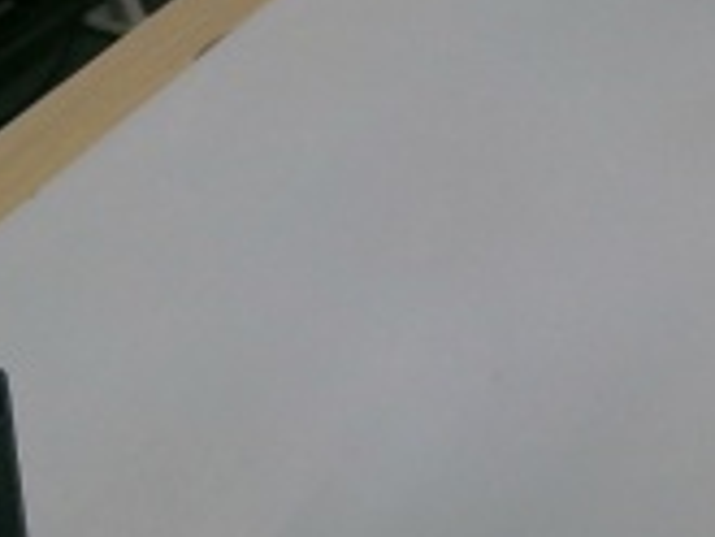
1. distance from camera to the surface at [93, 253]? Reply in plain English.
40.6 cm, roughly.
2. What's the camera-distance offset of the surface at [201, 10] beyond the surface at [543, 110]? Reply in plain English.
Depth difference is 17.2 cm.
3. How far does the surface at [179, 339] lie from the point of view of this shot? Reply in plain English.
That's 35.7 cm.
